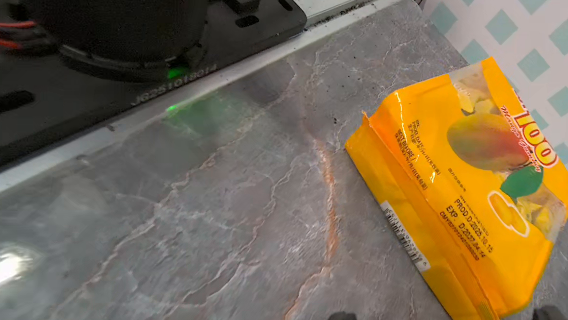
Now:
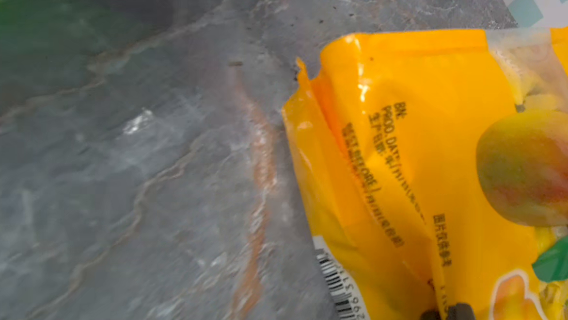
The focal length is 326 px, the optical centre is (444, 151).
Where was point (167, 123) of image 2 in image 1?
[277, 154]
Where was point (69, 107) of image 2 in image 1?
[233, 150]
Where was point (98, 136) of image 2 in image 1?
[249, 163]
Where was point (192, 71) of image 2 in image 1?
[282, 125]
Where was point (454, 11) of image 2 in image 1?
[423, 65]
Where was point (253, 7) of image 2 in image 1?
[304, 84]
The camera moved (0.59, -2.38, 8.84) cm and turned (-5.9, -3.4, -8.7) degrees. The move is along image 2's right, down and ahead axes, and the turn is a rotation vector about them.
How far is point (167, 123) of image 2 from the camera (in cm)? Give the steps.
Same point in image 1: (277, 154)
Lens distortion: small
Corrected for the turn = (277, 154) rotated by (5.9, 3.4, 8.7) degrees = (303, 97)
Disparity in x = 303 − 167 = 136 px
Pixels from centre = 303 − 444 = -141 px
Depth = (focal length × move right − pixels from centre × move ahead) / disparity = (326 × 0.59 − (-141) × 8.84) / 136 = (192.34 − (-1246.44)) / 136 = 1438.78 / 136 = 10.6 cm
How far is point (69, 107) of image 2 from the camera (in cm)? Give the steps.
Same point in image 1: (233, 150)
Lens distortion: small
Corrected for the turn = (233, 150) rotated by (5.9, 3.4, 8.7) degrees = (262, 87)
Disparity in x = 262 − 69 = 193 px
Pixels from centre = 262 − 444 = -182 px
Depth = (focal length × move right − pixels from centre × move ahead) / disparity = (326 × 0.59 − (-182) × 8.84) / 193 = (192.34 − (-1608.88)) / 193 = 1801.22 / 193 = 9.3 cm
